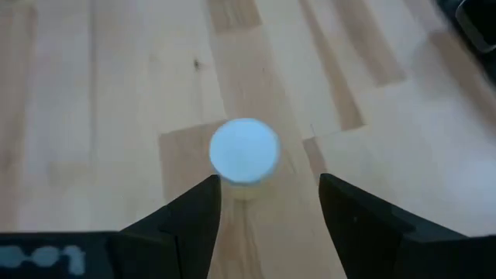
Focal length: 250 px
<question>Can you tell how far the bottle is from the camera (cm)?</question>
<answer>10 cm</answer>
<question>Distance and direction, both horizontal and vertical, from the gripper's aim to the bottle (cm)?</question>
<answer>1 cm to the left / 2 cm up</answer>
